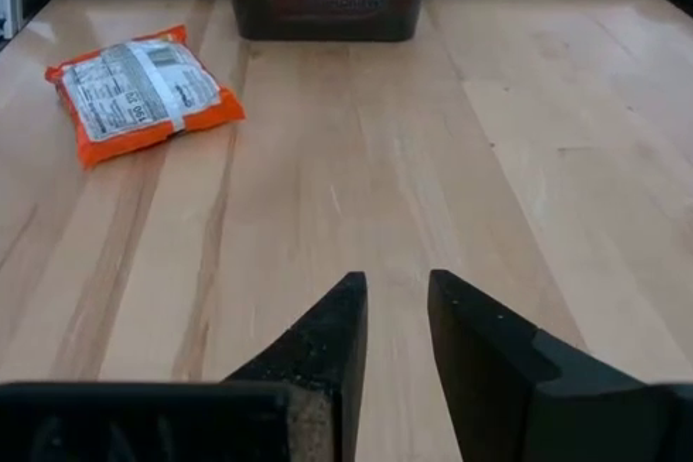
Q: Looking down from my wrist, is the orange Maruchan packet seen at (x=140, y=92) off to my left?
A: yes
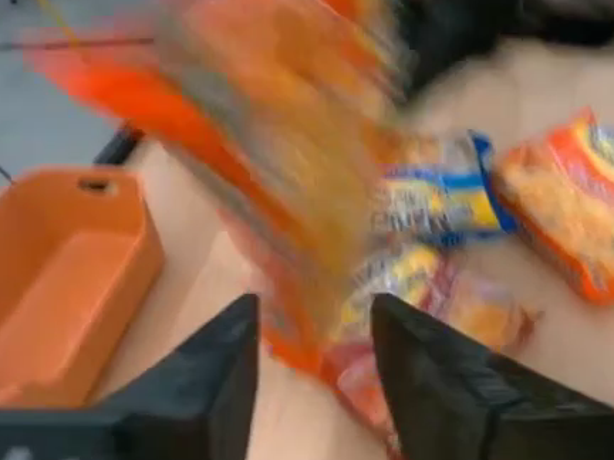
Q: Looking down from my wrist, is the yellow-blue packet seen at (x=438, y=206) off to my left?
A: no
